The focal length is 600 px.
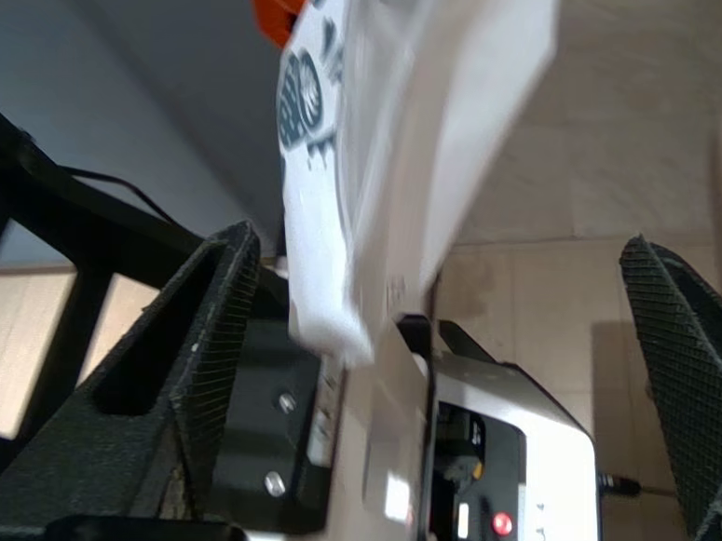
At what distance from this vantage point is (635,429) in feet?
3.299

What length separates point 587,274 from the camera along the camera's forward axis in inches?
45.82

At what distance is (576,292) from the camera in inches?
45.39

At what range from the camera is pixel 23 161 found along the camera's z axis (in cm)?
16.8

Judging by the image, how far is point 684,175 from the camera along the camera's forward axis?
3.564ft

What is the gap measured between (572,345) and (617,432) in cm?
17.4

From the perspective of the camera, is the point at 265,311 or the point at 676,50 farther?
the point at 676,50

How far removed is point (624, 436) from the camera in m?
1.014

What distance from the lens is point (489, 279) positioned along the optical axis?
4.099ft

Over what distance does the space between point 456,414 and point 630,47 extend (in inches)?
37.20

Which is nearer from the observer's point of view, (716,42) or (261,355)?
(261,355)

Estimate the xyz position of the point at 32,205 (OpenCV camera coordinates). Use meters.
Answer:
(-0.097, -0.019, 0.182)

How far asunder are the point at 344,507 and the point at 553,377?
0.927 meters

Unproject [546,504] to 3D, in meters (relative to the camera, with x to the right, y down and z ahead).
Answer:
(0.250, 0.315, 0.796)

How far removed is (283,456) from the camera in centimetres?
22.5

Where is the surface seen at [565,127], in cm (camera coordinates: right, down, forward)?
(44.5, -31.2, 127.9)

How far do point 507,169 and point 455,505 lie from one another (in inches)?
29.34

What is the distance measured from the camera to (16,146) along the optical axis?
16.7 cm

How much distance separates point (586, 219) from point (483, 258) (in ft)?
0.754

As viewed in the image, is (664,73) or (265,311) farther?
(664,73)

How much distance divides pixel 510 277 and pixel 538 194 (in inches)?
7.34
